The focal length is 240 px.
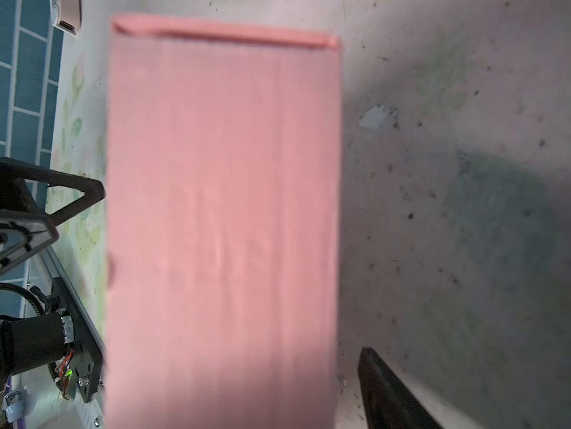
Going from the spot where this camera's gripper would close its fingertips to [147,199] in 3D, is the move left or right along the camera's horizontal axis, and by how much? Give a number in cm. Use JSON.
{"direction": "left", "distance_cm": 2.3}

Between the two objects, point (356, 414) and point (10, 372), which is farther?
point (10, 372)

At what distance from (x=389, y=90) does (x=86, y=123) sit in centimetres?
41.3

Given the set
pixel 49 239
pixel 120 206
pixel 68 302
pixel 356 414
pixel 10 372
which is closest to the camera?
pixel 120 206

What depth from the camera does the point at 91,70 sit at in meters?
0.341

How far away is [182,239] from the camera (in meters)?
0.044

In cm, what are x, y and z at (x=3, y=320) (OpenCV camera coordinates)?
(-36.7, 12.9, 30.2)

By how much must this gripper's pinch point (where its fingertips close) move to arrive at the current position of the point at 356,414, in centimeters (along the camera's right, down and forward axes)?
(3.9, 4.1, 2.7)

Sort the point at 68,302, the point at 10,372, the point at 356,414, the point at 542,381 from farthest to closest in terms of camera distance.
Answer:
the point at 68,302 → the point at 10,372 → the point at 356,414 → the point at 542,381

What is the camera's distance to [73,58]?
1.262 feet

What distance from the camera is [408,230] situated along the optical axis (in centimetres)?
11.1

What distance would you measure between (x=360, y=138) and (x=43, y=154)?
2.150 ft

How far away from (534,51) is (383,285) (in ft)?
0.329

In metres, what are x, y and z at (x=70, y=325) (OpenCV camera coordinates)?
(-0.304, 0.147, 0.330)

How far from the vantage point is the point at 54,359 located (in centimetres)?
31.8

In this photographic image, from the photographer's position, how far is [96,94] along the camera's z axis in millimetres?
326

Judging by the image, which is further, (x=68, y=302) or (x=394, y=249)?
(x=68, y=302)

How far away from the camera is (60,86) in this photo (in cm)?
42.4

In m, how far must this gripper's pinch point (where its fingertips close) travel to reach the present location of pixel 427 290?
0.070

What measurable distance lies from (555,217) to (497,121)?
0.124 feet

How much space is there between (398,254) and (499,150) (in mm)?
53

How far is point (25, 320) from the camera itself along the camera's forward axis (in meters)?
0.312

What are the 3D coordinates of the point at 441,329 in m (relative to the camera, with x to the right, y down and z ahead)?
(0.066, 0.046, 0.102)

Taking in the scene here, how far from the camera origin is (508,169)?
0.306 feet

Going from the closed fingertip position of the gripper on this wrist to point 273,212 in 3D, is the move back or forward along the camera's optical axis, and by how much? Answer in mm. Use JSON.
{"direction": "back", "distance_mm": 46}

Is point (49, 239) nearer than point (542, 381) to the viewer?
No
